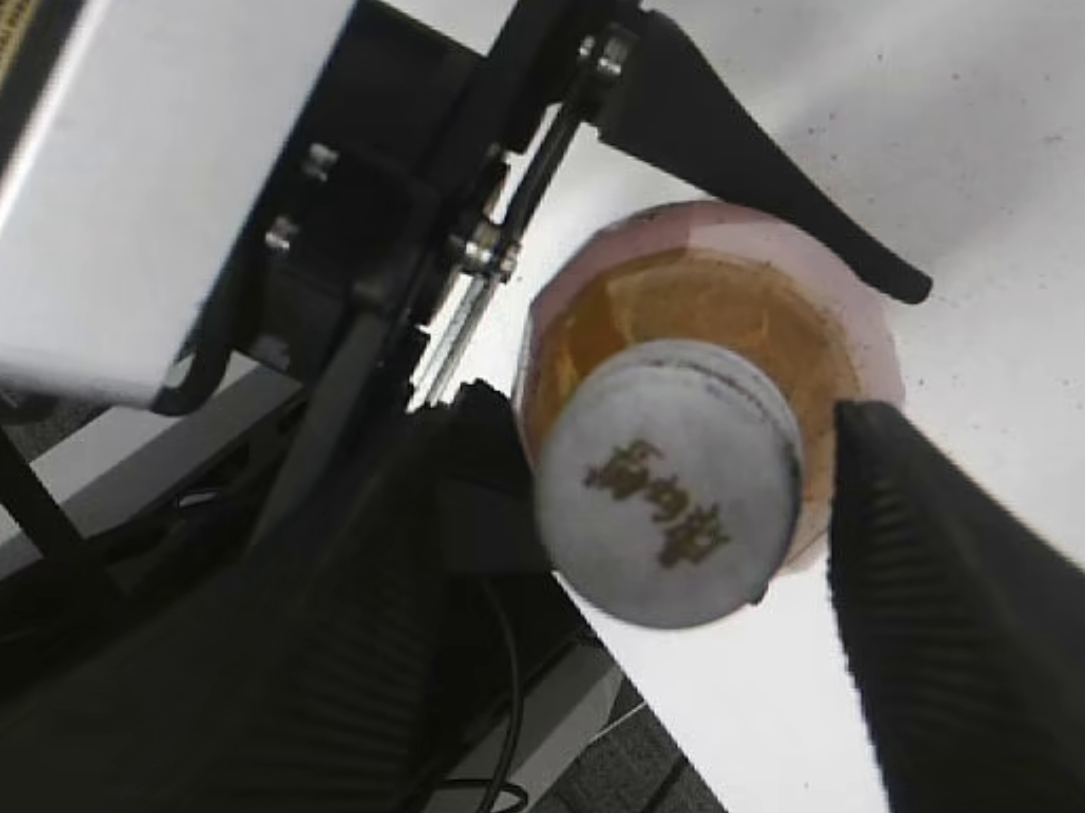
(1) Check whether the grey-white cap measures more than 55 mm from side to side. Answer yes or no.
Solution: no
